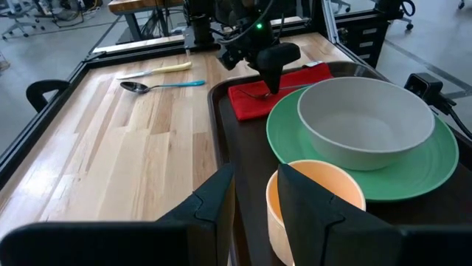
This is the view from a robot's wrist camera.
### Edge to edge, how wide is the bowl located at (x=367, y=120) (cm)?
The bowl located at (x=367, y=120) is roughly 16.5 cm across.

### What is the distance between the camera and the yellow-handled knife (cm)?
The depth of the yellow-handled knife is 65.7 cm.

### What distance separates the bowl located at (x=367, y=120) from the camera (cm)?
In this image, the depth of the bowl located at (x=367, y=120) is roughly 39.3 cm.

